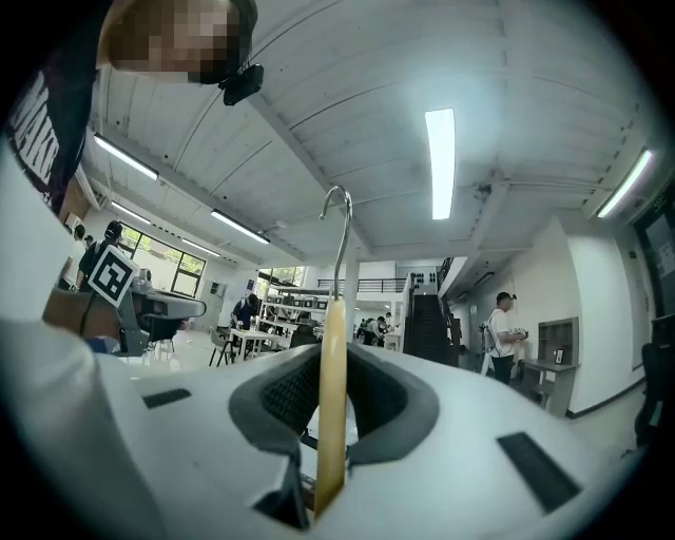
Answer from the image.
Which is closer: the point at (301,213), the point at (225,312)? Tell me briefly. -> The point at (301,213) sits closer.
Which is closer: the point at (380,258), the point at (447,229)? Tell me briefly. -> The point at (447,229) sits closer.
Which is closer: the point at (384,225), the point at (401,336)? Tell me briefly. -> The point at (384,225) sits closer.
From where this photo was taken, how far away is the point at (240,334)? Tell me briefly. -> About 2.42 m.
Give me the direct distance from the point at (380,258) to the point at (384,225). Tell me briefly. -> Estimated: 0.88 m.
Kindly provide the distance between the point at (447,229) and the point at (301,213). Tell me briefly. -> About 2.42 m apart.
Q: distance between the point at (225,312) and the point at (240,334)? Tell me briefly. -> I'd say 3.57 m.
